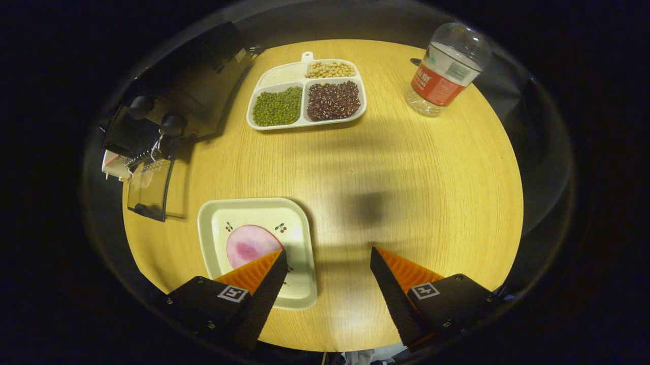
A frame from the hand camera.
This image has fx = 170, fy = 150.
distance camera to the round wooden tabletop @ (406, 192) (cm):
15.5
camera depth of the square white plate @ (213, 223) (cm):
17.2
the surface at (359, 160) depth from viewpoint (cm):
16.6
the pink round food @ (249, 248) to the square white plate @ (213, 223) straight line (cm):
7.1
which nearer the surface at (279, 74) vs the pink round food @ (249, 248):
pink round food @ (249, 248)
